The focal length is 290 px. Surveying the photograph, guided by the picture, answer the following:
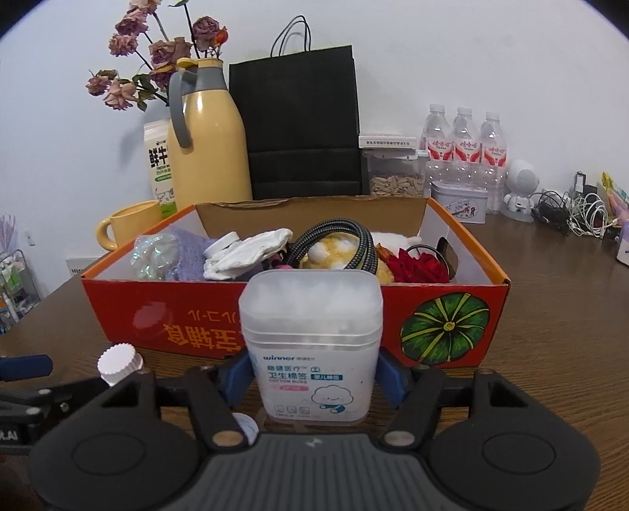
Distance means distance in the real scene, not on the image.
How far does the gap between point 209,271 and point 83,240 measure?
1.036m

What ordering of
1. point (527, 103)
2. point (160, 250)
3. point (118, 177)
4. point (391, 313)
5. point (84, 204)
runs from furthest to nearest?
point (84, 204) > point (118, 177) > point (527, 103) > point (160, 250) > point (391, 313)

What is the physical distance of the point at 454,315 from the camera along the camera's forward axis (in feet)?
0.528

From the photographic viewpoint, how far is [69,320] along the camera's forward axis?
10.37 inches

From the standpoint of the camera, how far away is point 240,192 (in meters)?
0.459

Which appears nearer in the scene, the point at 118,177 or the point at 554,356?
the point at 554,356

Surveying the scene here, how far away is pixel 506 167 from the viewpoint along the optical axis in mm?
490

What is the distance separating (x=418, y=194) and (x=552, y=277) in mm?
274

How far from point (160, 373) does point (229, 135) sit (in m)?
0.368

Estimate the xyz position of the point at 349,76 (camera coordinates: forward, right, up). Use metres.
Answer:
(0.411, 0.059, 0.360)

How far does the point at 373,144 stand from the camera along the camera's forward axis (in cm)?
43.2

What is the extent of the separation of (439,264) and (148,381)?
0.211m

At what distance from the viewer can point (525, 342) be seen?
19.9cm

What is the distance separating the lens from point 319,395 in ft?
0.413

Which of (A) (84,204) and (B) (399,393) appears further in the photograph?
(A) (84,204)

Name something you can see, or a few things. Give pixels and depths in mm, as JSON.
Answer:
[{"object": "white cloth", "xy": [247, 251], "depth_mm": 230}, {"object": "white ribbed cap", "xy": [119, 363], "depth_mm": 182}, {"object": "translucent cotton swab box", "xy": [310, 346], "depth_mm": 113}, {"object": "red cardboard box", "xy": [165, 314], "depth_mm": 190}]

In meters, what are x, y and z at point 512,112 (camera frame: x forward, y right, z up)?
(0.455, 0.439, 0.382)

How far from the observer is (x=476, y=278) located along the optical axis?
7.53 inches
